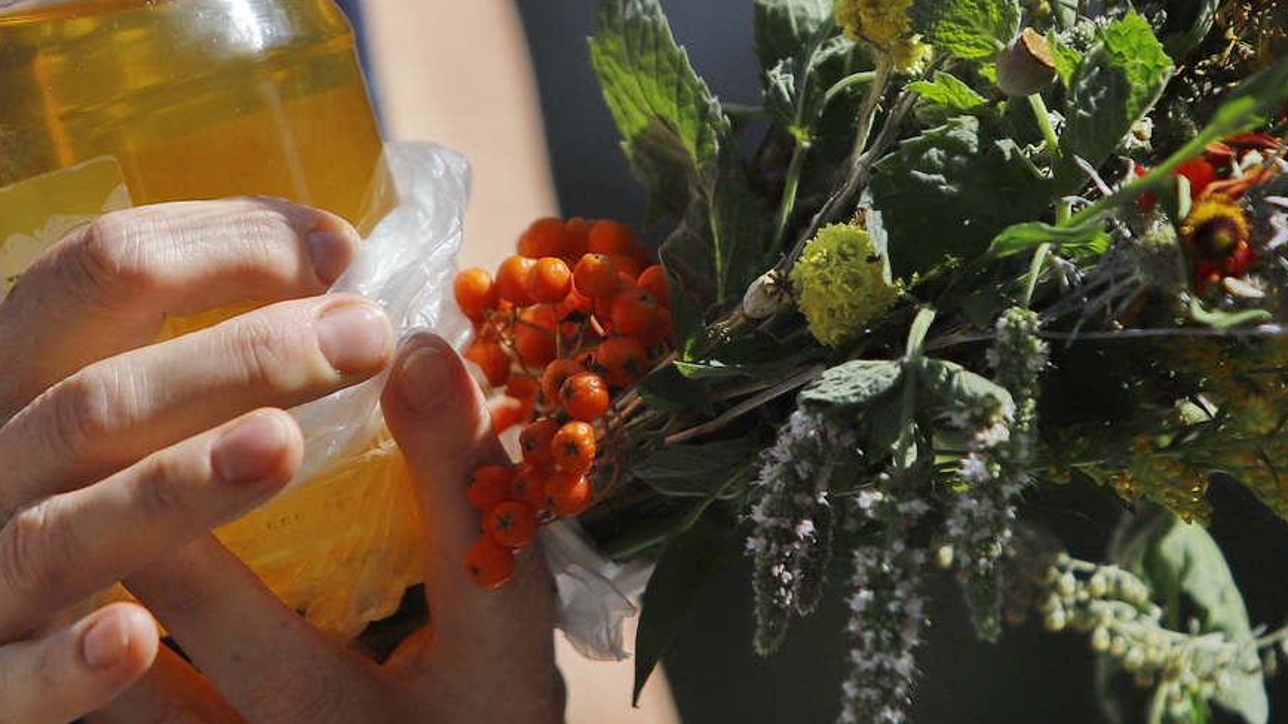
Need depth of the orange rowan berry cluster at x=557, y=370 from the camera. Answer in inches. 16.3 inches
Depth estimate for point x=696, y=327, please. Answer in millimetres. 409 millimetres
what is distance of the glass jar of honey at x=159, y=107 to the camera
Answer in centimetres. 39.4 centimetres
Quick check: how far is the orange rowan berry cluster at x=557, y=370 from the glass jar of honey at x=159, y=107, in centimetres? 8.4 centimetres
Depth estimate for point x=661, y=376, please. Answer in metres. 0.405 metres
